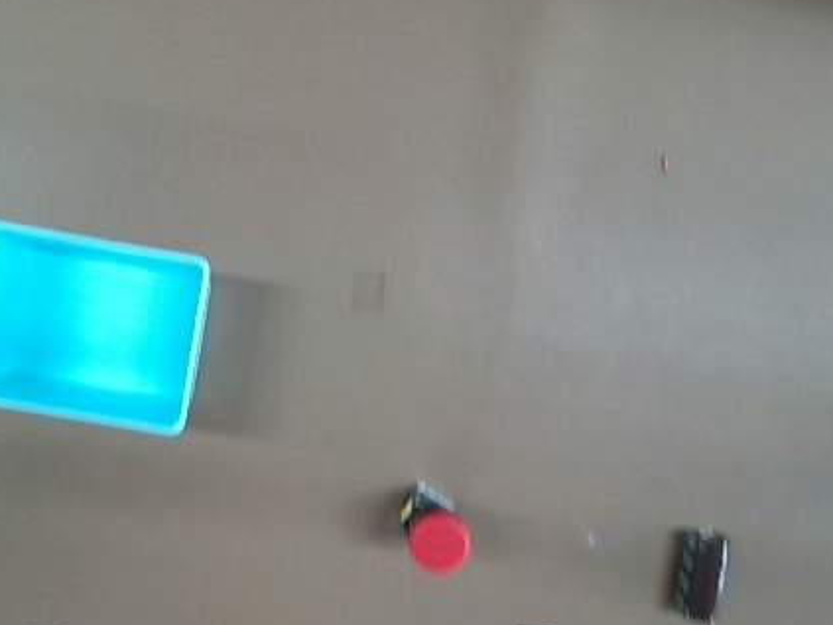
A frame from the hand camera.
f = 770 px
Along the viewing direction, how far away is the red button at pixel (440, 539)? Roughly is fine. 19 inches.
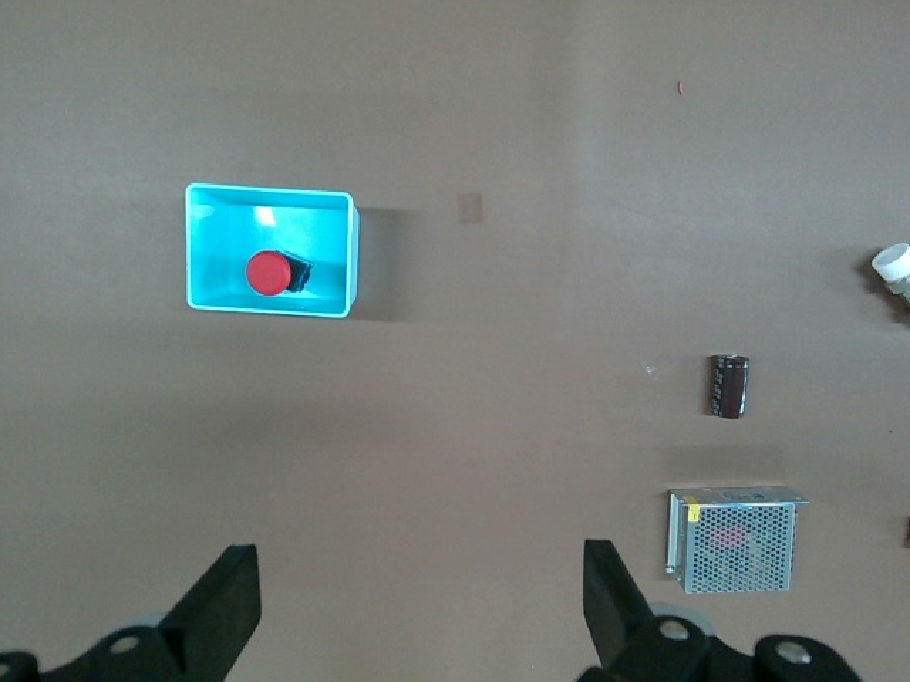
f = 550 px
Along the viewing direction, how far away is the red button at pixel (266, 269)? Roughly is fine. 19 inches.
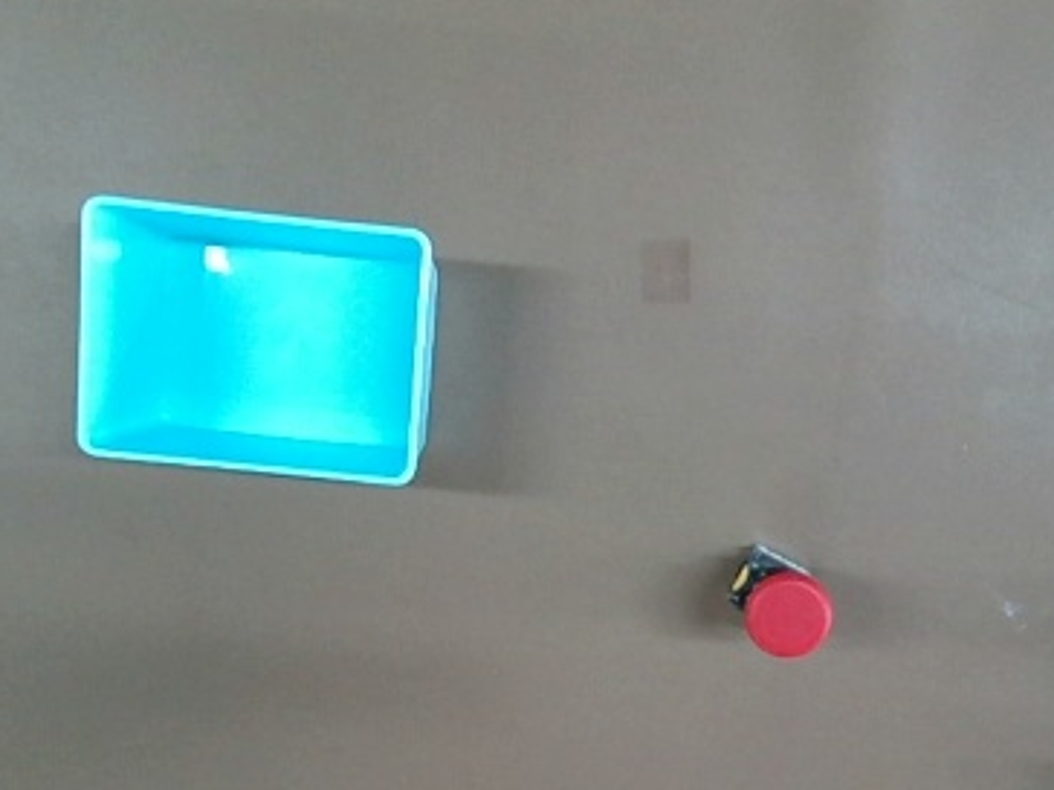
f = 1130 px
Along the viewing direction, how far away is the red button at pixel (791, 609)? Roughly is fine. 20 inches.
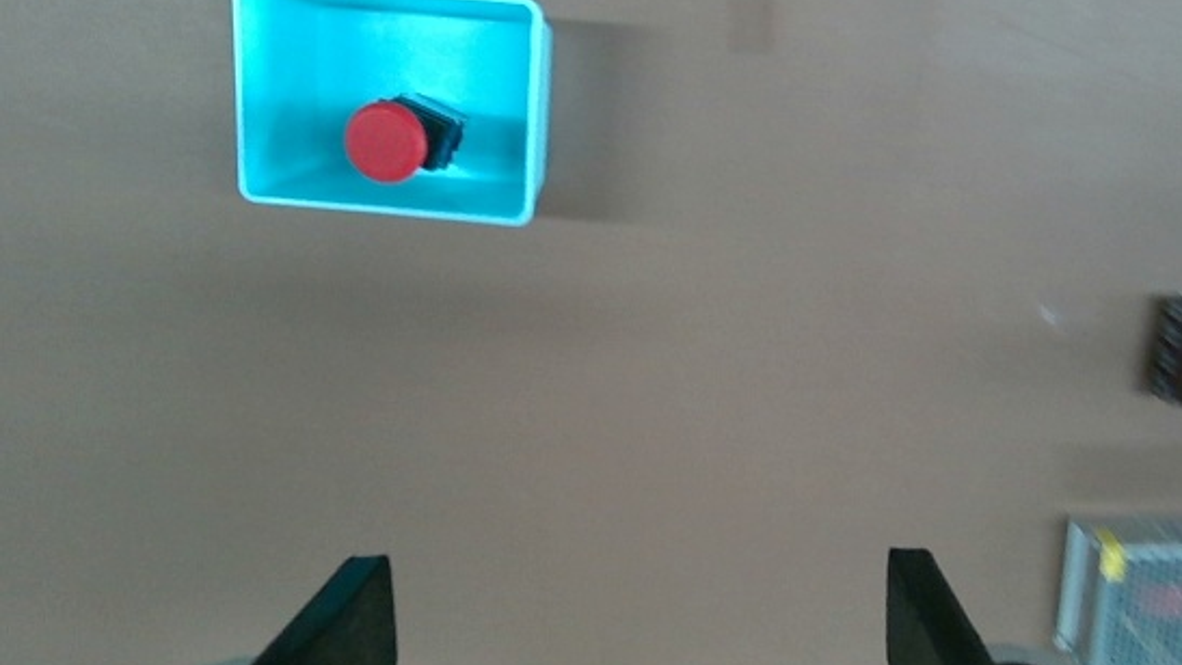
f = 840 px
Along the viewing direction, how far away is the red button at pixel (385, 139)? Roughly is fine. 16 inches.
